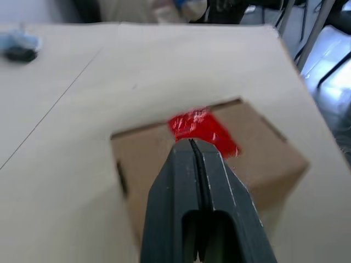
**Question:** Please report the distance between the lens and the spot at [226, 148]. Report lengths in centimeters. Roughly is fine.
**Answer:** Close to 17 centimeters.

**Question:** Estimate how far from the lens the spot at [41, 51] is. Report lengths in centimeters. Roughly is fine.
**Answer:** The depth is 50 centimeters.

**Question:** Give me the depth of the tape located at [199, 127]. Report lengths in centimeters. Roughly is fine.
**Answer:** About 19 centimeters from the camera.

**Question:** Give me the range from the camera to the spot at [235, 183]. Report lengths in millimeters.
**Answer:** 63 millimeters.

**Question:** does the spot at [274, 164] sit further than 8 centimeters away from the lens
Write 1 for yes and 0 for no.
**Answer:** 1

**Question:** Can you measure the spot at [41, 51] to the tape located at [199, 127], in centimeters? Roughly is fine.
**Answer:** Close to 50 centimeters.

